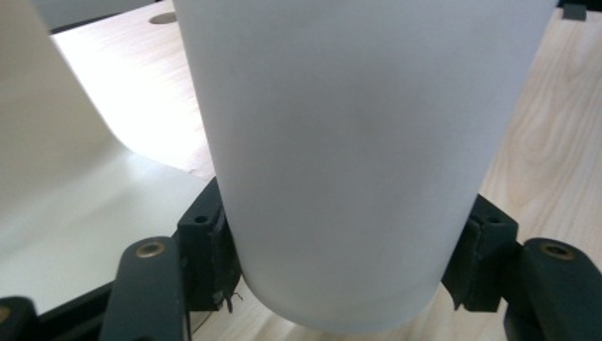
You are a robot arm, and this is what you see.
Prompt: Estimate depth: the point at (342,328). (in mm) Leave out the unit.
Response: 74

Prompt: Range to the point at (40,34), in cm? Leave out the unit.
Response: 14.0

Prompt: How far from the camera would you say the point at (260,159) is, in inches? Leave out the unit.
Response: 2.0

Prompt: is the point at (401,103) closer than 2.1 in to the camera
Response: yes

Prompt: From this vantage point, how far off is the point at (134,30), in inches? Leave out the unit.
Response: 15.2

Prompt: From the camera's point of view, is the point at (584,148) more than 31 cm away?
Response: no

